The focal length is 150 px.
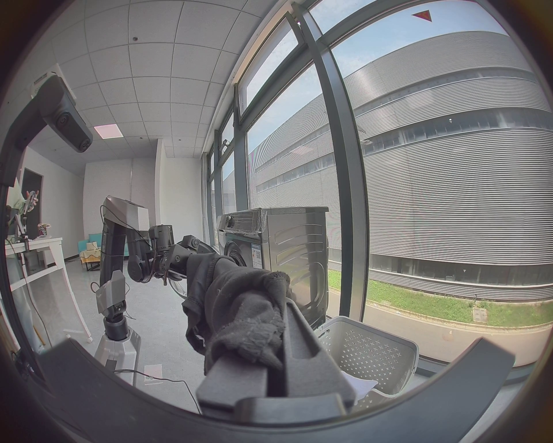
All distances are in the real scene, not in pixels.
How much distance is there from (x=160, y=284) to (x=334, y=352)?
2392 mm

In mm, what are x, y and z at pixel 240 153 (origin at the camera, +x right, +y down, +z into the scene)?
(-526, -982, 2029)

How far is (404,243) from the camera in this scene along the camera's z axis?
2.019 ft

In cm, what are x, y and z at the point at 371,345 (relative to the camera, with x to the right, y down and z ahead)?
(40.9, 53.8, 45.5)

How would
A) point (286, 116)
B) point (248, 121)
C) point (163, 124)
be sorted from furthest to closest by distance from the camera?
point (163, 124)
point (248, 121)
point (286, 116)

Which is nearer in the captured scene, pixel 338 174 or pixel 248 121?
pixel 338 174

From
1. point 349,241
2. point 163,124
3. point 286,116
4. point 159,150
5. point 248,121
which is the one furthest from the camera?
point 159,150

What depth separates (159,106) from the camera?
1.992m

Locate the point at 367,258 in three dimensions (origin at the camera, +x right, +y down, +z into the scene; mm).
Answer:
(516, 214, 760)

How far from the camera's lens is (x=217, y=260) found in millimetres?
237

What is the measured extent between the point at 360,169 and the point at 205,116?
11.632ft

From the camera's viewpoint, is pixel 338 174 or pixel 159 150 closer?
pixel 338 174

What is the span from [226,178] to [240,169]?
134.9cm

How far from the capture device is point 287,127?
1250 mm

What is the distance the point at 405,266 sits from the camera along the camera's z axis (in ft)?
2.126

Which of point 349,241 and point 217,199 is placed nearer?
point 349,241

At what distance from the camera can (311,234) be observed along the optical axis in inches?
27.87

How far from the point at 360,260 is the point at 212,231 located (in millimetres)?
4541

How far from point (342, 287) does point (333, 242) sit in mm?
295

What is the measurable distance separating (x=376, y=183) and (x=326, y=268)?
54.2cm

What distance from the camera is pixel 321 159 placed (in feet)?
3.184

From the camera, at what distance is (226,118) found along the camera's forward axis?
2.830 metres

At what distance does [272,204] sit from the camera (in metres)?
1.526
